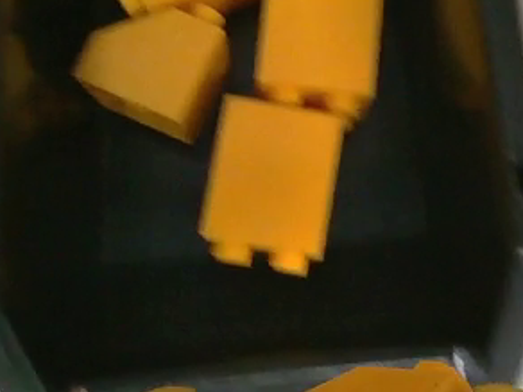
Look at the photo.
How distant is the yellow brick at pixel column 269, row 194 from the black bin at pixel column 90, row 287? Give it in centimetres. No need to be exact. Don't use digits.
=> Six centimetres
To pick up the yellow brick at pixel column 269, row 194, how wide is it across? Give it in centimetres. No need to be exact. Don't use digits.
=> Three centimetres
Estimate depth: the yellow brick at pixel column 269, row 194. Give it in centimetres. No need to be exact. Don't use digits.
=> Eighteen centimetres
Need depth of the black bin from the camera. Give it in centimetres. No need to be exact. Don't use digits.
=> Nineteen centimetres
